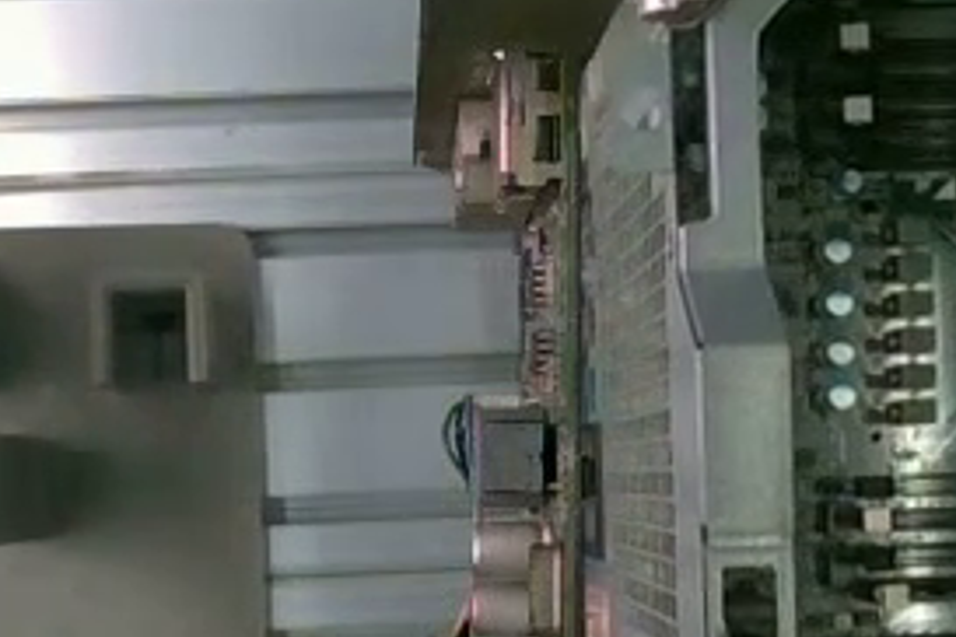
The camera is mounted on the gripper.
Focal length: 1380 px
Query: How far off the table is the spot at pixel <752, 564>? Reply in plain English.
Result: Its height is 164 mm.
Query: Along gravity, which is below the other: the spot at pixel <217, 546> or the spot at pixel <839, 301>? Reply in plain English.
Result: The spot at pixel <217, 546> is lower.
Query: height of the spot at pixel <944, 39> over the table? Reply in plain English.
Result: Its height is 17 mm.
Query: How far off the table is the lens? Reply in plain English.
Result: The camera is at 409 mm.
